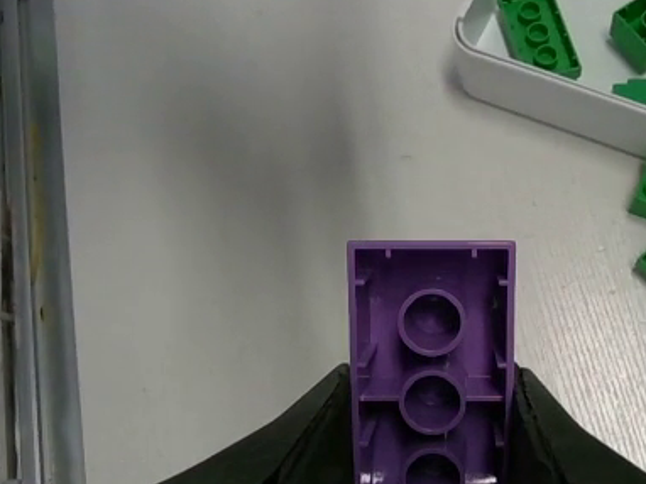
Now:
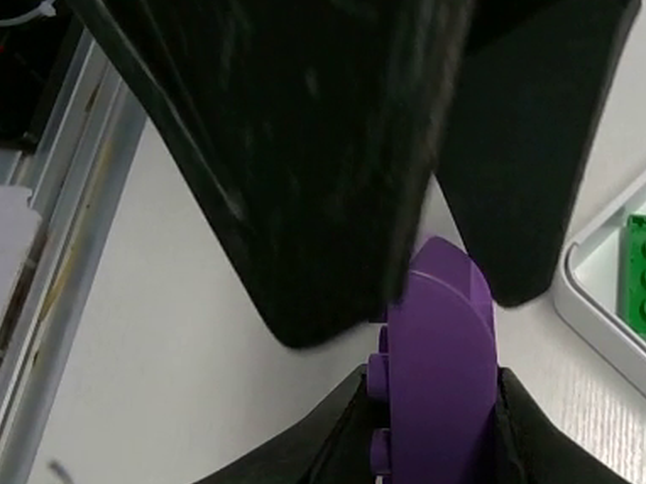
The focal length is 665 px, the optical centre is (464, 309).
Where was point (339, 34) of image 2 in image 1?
out of view
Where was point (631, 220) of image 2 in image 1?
[500, 0]
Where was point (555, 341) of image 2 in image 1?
[477, 118]
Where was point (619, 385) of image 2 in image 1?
[541, 130]
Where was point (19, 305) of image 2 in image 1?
[10, 274]
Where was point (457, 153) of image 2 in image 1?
out of view
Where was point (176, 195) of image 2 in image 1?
[110, 132]
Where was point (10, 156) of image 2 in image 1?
out of view
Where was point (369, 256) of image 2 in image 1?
moved
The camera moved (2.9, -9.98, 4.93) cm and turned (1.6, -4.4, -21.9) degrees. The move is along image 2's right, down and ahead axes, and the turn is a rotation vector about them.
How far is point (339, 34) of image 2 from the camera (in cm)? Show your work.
Match in image 1: out of view, so can't triangulate
Depth by eye ≈ 6.1 cm
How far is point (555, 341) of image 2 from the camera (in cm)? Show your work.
Match in image 1: (477, 118)
Lens distortion: small
Without the rotation = (477, 118) rotated by (-1.6, 4.4, 21.9) degrees = (594, 164)
Shift in y = 164 - 341 = -177 px
Pixels from centre = 164 - 309 = -145 px
Depth = (focal length × move down - pixels from centre × move ahead) / shift = (665 × (-9.98) - (-145) × 4.93) / (-177) = (-6636.7 - (-714.85)) / (-177) = -5921.85 / (-177) = 33.5 cm
